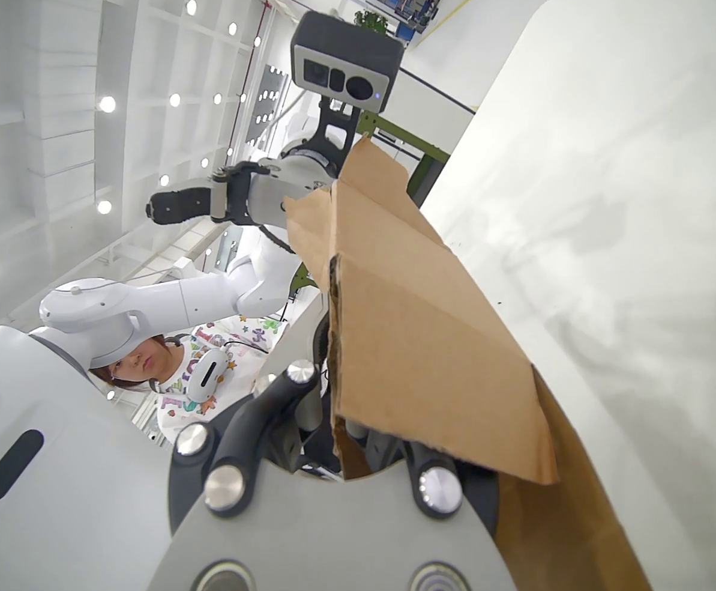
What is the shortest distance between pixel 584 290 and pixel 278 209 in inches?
9.63

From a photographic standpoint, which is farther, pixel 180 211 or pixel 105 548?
pixel 105 548

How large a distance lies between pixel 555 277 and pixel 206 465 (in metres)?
0.28

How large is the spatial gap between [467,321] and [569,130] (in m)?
0.31

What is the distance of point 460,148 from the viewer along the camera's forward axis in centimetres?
49.5

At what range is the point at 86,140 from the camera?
3505 mm

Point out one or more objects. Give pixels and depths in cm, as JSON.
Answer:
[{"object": "carton panel", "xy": [415, 345], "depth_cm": 7.7}]

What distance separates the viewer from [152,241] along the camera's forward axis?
17.186 feet

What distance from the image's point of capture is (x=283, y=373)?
0.276 feet

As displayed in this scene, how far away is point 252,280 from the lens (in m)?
0.51

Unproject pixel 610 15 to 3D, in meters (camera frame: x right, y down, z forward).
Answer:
(0.263, -0.288, 0.251)

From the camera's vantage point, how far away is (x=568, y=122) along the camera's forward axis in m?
0.28

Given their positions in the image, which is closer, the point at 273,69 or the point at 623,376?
the point at 623,376

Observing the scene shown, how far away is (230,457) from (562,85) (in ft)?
1.46

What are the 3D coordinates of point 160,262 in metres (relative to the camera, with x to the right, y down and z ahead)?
(-3.795, -0.647, 5.252)

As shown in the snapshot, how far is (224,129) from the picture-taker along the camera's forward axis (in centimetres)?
578.6

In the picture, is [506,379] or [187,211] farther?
[187,211]

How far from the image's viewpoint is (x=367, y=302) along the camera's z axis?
3.01 inches
